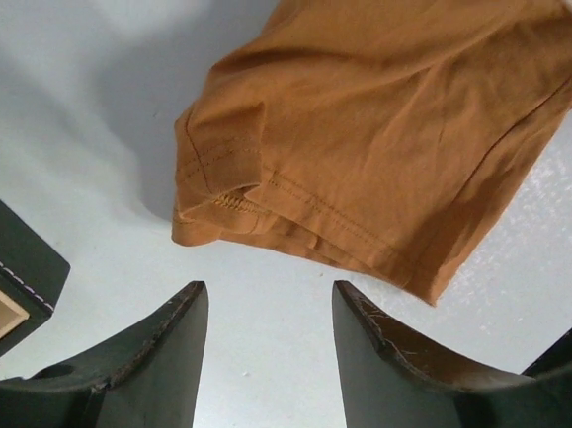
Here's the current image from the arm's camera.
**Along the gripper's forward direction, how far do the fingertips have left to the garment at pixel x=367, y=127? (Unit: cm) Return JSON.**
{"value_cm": 9.7}

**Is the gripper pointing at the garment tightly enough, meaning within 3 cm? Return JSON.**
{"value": false}

